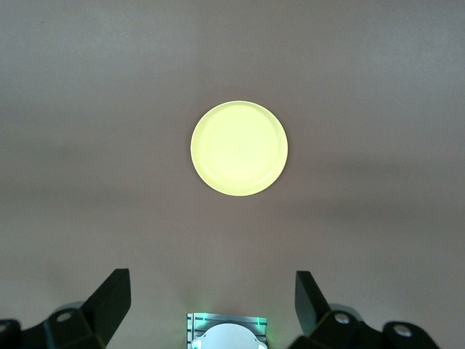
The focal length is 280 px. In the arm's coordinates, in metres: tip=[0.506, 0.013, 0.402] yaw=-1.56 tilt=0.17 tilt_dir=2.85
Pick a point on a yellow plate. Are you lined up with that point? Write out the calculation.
Yellow plate: at (240, 141)
Where the gripper would land: (237, 149)
Offset right in the image ≈ 0.006 m
Offset up in the image ≈ 0.016 m
Image right, in the arm's axes = (cos(yaw), sin(yaw)) = (cos(-1.56), sin(-1.56)) = (0.011, -1.000)
Image up, in the arm's axes = (-sin(yaw), cos(yaw)) = (1.000, 0.011)
Move = offset right × image right + offset up × image up = 0.006 × (0.011, -1.000) + 0.016 × (1.000, 0.011) = (0.016, -0.006) m
Target = tip + move = (0.506, 0.013) + (0.016, -0.006) = (0.522, 0.007) m
Distance to move = √(0.016² + (-0.006)²) = 0.017 m
Lined up (within 0.02 m)? 0.017 < 0.02, so yes
